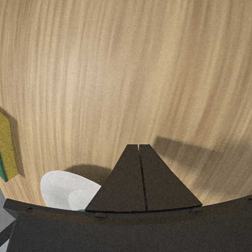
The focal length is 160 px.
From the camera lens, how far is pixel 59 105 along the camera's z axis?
0.127m

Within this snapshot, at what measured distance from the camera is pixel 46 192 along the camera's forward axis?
16.5 centimetres

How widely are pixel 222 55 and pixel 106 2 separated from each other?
0.077m

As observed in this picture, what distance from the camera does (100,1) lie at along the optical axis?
0.082 metres

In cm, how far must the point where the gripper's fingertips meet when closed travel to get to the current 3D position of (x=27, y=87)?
12.6

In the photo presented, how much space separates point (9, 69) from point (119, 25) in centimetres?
14.2

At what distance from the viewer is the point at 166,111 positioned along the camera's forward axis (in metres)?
0.094

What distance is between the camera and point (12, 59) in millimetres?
135

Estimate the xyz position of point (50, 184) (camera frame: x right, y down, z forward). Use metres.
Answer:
(-0.083, 0.065, 0.154)

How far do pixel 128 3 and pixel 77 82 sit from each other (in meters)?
0.066

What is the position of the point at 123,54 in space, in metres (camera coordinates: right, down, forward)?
(-0.002, -0.044, 0.091)

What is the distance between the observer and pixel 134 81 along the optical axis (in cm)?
9.5

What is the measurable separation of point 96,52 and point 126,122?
0.168ft

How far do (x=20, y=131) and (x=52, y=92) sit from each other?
0.092m

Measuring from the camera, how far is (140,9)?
0.077 m

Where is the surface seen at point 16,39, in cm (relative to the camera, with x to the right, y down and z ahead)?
(-11.6, -9.1, 12.3)

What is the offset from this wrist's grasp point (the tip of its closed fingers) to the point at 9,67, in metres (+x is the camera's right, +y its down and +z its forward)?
(-0.142, -0.084, 0.044)

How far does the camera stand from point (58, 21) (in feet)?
0.324

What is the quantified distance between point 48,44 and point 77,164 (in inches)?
4.38

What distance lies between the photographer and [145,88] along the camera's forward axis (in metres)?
0.094
